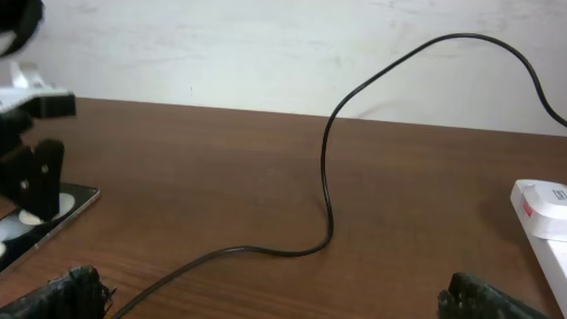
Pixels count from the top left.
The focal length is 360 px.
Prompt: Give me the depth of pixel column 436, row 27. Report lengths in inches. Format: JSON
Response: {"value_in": 20.3}

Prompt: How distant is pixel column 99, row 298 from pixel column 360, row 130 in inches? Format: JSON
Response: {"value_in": 20.3}

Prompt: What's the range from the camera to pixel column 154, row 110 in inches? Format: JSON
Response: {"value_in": 25.9}

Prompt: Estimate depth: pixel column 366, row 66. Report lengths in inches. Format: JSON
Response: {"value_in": 22.3}

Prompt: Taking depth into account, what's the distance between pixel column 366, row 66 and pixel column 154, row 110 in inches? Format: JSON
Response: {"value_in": 15.1}

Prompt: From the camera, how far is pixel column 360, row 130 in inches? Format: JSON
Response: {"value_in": 22.6}

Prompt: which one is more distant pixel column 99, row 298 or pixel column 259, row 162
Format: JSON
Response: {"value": "pixel column 259, row 162"}

